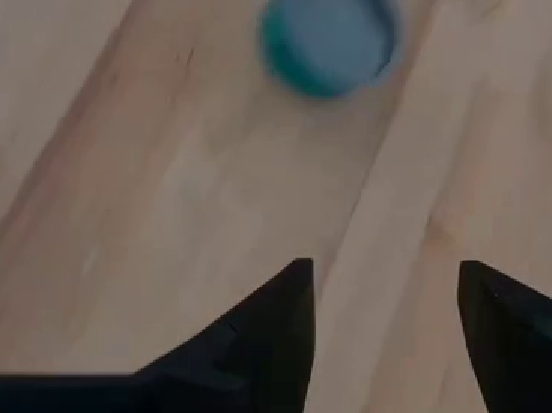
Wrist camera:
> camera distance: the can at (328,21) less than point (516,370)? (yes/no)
No.
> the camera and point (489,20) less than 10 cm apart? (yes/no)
No.
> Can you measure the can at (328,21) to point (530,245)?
Roughly 20 cm.
